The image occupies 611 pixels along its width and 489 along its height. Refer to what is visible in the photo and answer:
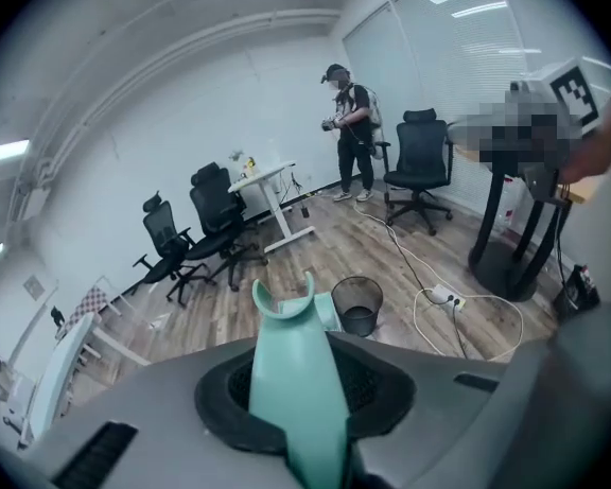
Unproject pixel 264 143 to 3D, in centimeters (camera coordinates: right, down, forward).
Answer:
(-33.2, -84.2, 119.5)

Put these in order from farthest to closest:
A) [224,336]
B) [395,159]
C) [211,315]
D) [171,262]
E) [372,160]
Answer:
[372,160]
[395,159]
[171,262]
[211,315]
[224,336]

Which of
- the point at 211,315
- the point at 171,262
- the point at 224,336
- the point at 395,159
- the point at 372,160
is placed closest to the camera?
the point at 224,336

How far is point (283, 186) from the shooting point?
2502 mm

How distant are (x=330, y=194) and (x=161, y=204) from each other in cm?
232.7

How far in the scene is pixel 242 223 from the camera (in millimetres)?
1450

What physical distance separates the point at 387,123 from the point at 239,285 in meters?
2.750

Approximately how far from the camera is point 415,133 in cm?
129.8

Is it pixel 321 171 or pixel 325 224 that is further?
pixel 321 171

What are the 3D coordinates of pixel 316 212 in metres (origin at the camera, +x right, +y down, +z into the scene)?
(0.150, -0.429, 2.130)

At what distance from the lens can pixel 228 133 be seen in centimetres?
187.0

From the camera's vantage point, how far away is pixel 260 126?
196.4 centimetres

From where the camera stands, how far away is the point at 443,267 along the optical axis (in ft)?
2.948

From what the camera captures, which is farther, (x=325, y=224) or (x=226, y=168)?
(x=226, y=168)

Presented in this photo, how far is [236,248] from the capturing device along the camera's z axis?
6.554 ft

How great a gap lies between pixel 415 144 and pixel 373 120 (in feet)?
1.645

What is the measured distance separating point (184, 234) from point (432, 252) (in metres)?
2.131

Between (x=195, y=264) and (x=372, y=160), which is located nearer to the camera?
(x=195, y=264)

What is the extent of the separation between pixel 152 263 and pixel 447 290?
390.1cm

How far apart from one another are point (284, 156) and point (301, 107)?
0.791 meters

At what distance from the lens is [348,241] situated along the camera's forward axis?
4.731ft

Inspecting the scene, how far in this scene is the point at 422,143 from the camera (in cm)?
126.1

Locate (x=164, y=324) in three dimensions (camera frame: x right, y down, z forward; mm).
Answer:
(-1480, 820, 1227)
